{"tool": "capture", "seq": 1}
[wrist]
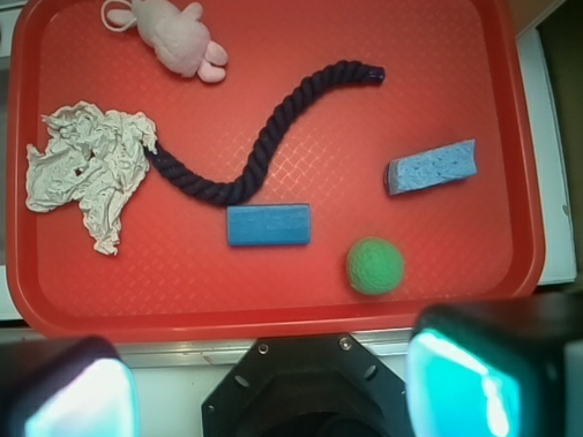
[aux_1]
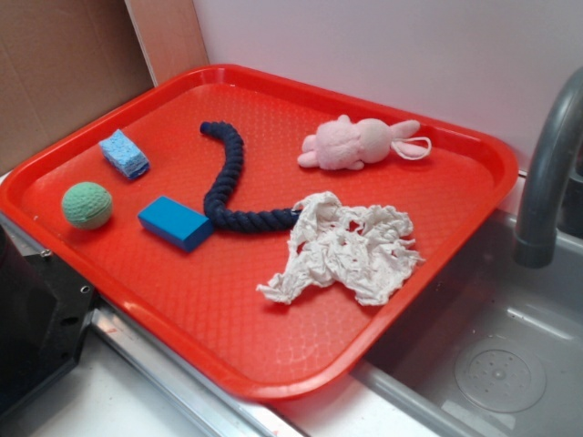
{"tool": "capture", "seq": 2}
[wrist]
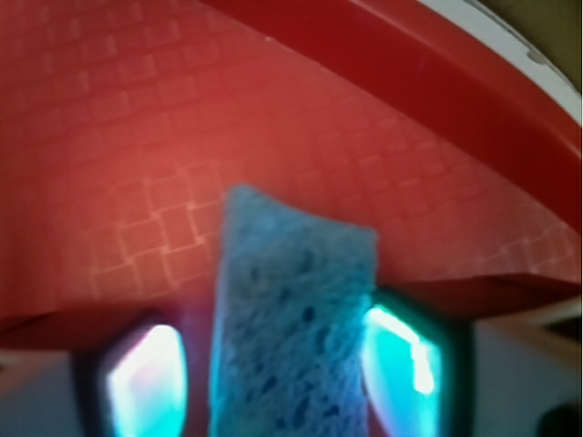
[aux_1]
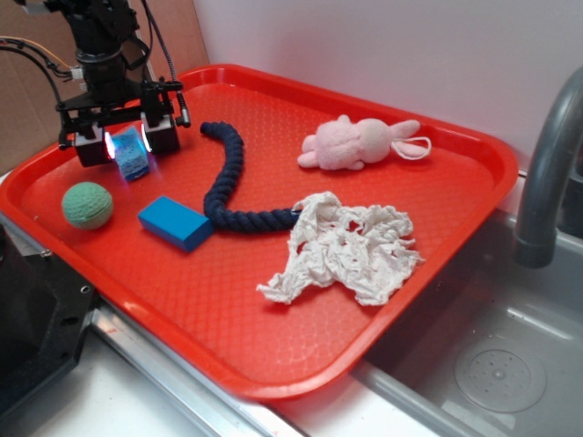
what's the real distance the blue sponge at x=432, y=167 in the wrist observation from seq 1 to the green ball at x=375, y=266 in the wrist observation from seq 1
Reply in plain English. The Euclidean distance from the blue sponge at x=432, y=167 in the wrist observation from seq 1 to the green ball at x=375, y=266 in the wrist observation from seq 1 measures 8.9 cm.
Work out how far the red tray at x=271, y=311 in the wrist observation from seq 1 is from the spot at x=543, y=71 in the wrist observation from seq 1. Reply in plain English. The distance from the red tray at x=271, y=311 in the wrist observation from seq 1 to the spot at x=543, y=71 in the wrist observation from seq 1 is 31.4 cm.
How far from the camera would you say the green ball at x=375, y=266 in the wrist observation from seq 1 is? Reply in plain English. In camera coordinates, the green ball at x=375, y=266 in the wrist observation from seq 1 has a depth of 26.1 cm.
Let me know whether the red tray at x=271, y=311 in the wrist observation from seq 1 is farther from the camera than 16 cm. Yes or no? Yes
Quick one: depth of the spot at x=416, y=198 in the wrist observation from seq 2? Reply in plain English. As far as I can tell, the spot at x=416, y=198 in the wrist observation from seq 2 is 7.8 cm from the camera.
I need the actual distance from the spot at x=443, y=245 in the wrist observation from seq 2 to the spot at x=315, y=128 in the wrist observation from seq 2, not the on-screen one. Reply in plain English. The distance separating the spot at x=443, y=245 in the wrist observation from seq 2 and the spot at x=315, y=128 in the wrist observation from seq 2 is roughly 4.6 cm.
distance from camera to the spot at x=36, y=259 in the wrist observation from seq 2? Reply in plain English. The distance from the camera to the spot at x=36, y=259 in the wrist observation from seq 2 is 6.6 cm.
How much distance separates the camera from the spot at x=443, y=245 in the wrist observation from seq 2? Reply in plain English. Looking through the camera, the spot at x=443, y=245 in the wrist observation from seq 2 is about 7.8 cm away.
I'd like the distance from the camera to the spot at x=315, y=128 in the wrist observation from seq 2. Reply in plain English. The range from the camera to the spot at x=315, y=128 in the wrist observation from seq 2 is 7.7 cm.
